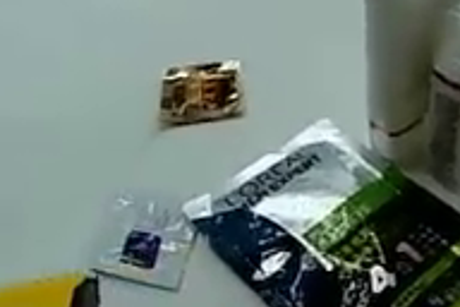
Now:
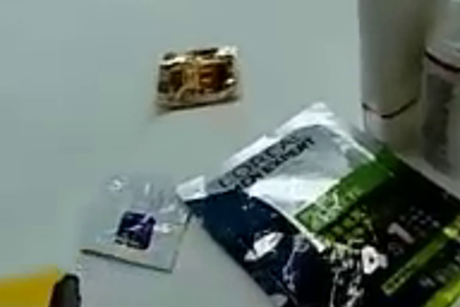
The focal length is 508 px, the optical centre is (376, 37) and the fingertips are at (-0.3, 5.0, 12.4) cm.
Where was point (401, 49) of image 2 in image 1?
[409, 66]
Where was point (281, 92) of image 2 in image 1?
[286, 107]
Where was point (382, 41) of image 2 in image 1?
[389, 59]
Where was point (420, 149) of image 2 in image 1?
[427, 167]
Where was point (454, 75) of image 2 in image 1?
out of view
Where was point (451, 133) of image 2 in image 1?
[459, 151]
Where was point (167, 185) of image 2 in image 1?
[172, 203]
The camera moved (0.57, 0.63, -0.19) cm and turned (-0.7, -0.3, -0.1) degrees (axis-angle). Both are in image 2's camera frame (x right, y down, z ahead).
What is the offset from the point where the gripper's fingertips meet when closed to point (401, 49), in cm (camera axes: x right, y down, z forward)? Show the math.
Same point in image 1: (409, 66)
Lens distortion: small
With the camera's turn undone = (409, 66) rotated by (0.7, 0.3, 0.1) degrees = (412, 60)
Disparity in x = 412 - 401 = 11 px
Pixels from centre = 412 - 376 = 36 px
Depth = (focal length × move right - pixels from centre × move ahead) / disparity = (508 × 0.57 - 36 × (-0.19)) / 11 = (289.56 - (-6.84)) / 11 = 296.4 / 11 = 26.9 cm
Right of the camera = (x - centre x) × depth / focal length = (401 - 376) × 26.9 / 508 = 1.3 cm
Down from the camera = (y - centre y) × depth / focal length = (49 - 37) × 26.9 / 508 = 0.6 cm
From the fingertips = (right, down, depth) - fingertips = (1.3, 0.6, 26.9) - (-0.3, 5.0, 12.4) = (1.6, -4.4, 14.5) cm
Between the fingers? no
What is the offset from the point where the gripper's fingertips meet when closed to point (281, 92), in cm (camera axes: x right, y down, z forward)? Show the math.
Same point in image 1: (286, 107)
Lens distortion: small
With the camera's turn undone = (286, 107) rotated by (0.7, 0.3, 0.1) degrees = (289, 100)
Disparity in x = 289 - 281 = 8 px, too small to triangulate
Depth ≈ 36.0 cm
Right of the camera ≈ -6.9 cm
Down from the camera ≈ 3.9 cm
From the fingertips = (right, down, depth) - fingertips = (-6.9, 3.9, 36.0) - (-0.3, 5.0, 12.4) = (-6.6, -1.1, 23.6) cm
Between the fingers? no
